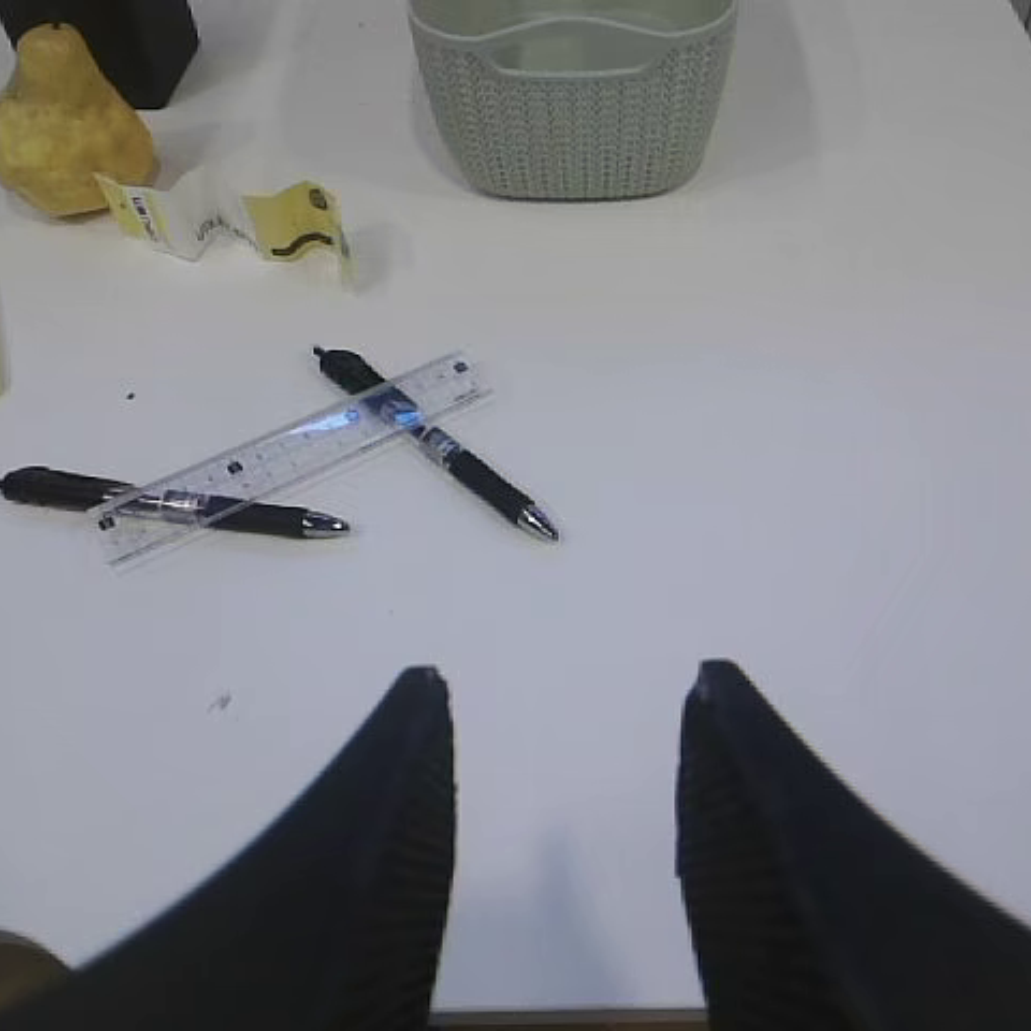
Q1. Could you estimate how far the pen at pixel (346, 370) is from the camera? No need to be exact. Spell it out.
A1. Seventeen inches

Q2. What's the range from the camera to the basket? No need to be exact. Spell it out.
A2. Eighteen inches

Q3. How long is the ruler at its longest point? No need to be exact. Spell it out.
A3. Six inches

